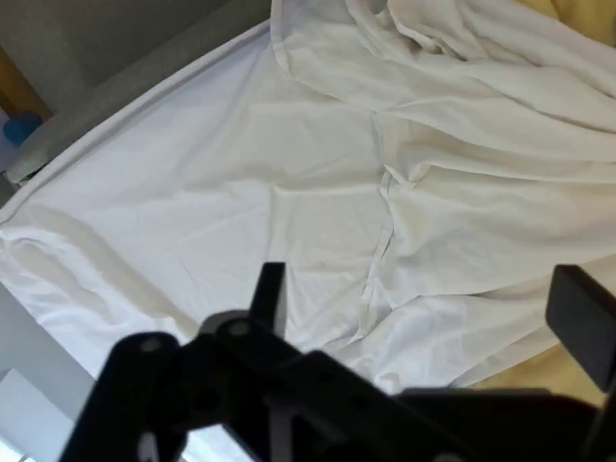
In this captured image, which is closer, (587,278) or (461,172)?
(587,278)

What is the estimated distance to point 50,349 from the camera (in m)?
1.317

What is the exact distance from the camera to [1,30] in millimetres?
1269

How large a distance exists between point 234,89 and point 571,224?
0.442 m

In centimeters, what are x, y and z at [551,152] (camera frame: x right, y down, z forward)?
(26.8, -8.7, 52.9)

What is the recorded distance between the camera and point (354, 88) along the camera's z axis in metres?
0.593

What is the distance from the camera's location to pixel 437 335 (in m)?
0.709

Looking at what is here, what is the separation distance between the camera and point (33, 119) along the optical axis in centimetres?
136.3

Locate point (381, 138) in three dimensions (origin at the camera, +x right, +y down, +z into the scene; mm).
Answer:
(95, -119, 627)

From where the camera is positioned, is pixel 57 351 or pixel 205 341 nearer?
pixel 205 341

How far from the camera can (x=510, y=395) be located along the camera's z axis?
0.095 meters

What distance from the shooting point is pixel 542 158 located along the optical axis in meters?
0.540

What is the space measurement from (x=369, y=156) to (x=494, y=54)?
0.200 m

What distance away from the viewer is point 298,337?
2.648ft

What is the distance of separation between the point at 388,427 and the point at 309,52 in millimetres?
561

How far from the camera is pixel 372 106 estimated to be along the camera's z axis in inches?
23.66

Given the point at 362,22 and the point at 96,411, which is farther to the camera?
the point at 362,22

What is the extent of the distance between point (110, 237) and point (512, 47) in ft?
1.919

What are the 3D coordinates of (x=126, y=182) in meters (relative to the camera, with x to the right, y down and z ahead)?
(-0.250, -0.067, 0.686)

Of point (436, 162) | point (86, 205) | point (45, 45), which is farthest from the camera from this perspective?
point (45, 45)

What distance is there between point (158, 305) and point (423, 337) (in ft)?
1.351

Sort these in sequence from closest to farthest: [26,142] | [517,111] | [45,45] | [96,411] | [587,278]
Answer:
[96,411] < [587,278] < [517,111] < [26,142] < [45,45]

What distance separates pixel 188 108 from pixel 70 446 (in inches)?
23.66
